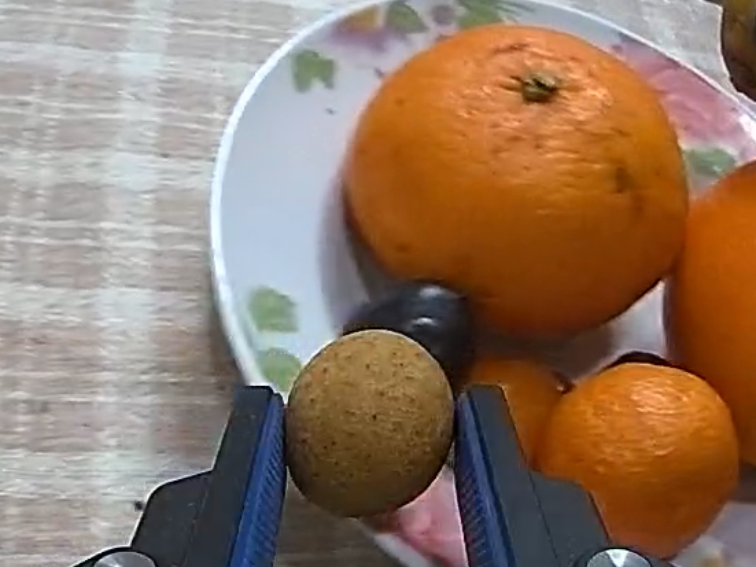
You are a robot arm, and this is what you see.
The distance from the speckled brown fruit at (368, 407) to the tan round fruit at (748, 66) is 11.0 cm.
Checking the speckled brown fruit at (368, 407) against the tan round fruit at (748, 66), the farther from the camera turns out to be the tan round fruit.
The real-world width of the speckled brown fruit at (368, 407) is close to 2.3 cm.
